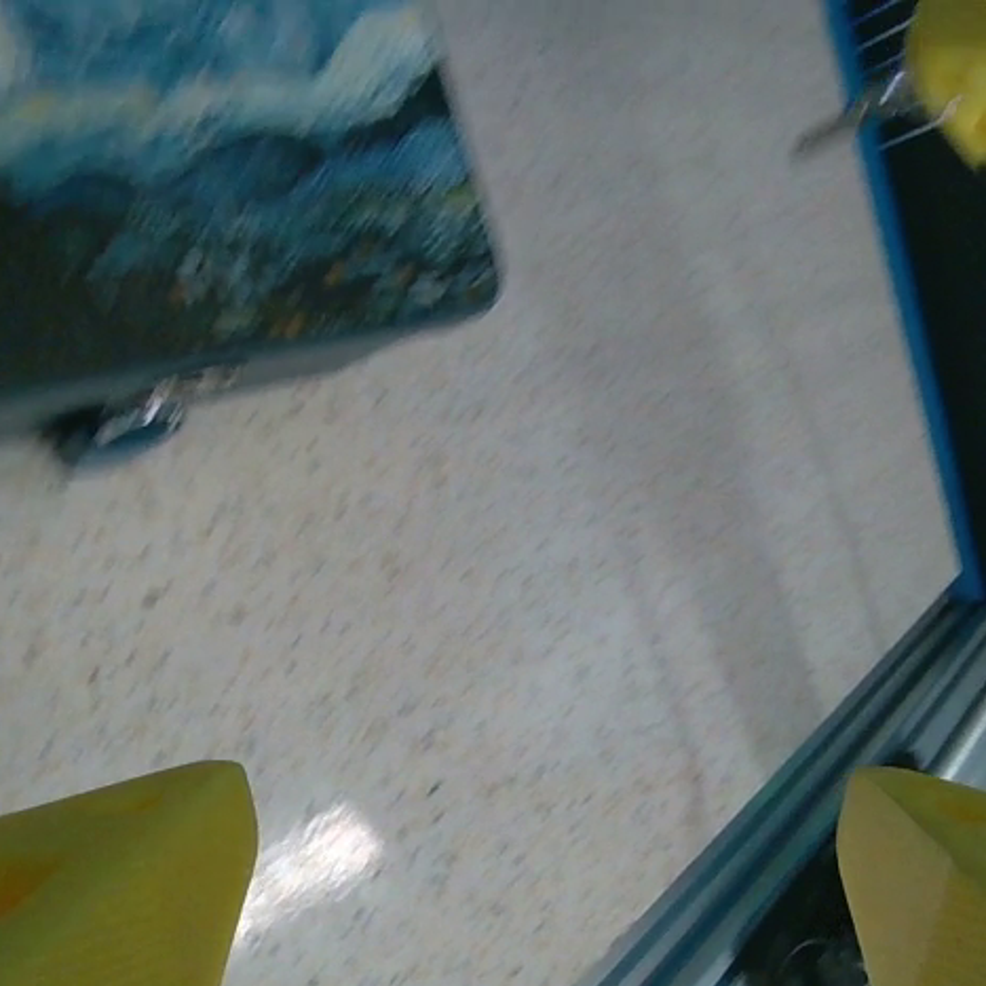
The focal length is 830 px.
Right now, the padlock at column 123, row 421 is 5.5 inches from the gripper tips.
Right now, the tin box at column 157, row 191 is 5.3 inches from the gripper tips.
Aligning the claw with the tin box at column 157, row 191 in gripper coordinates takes 3.0 inches left and 2.2 inches up.
